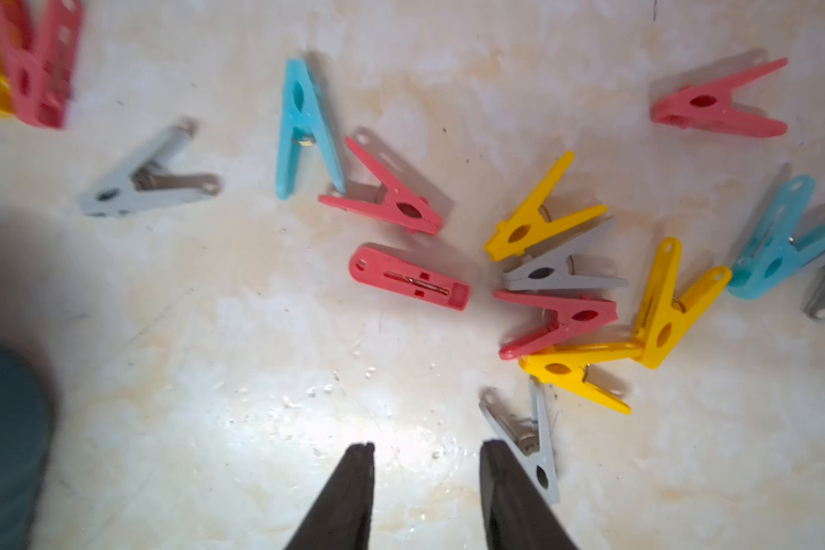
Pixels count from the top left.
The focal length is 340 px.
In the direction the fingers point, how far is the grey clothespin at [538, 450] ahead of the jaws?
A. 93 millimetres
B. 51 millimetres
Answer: B
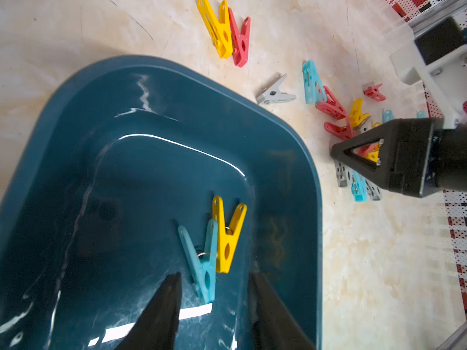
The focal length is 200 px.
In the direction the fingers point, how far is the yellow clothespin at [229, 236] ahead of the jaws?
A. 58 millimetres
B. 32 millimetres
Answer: A
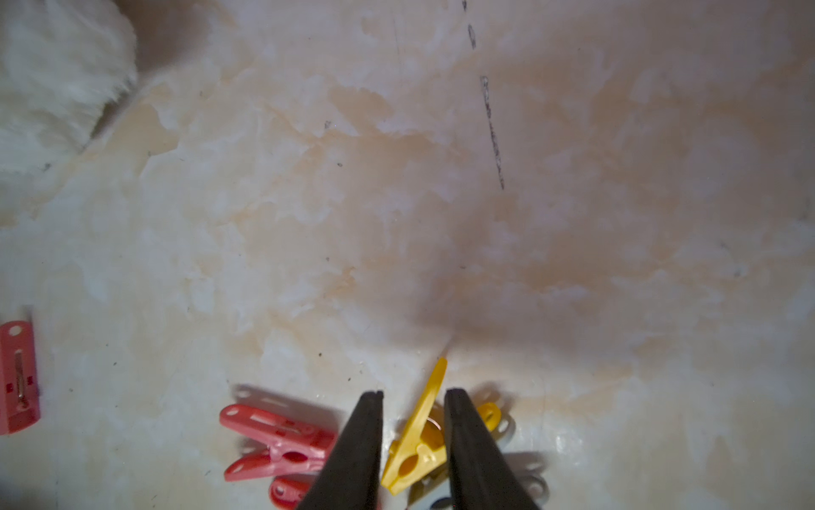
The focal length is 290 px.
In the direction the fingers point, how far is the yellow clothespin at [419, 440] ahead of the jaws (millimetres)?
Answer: 11 millimetres
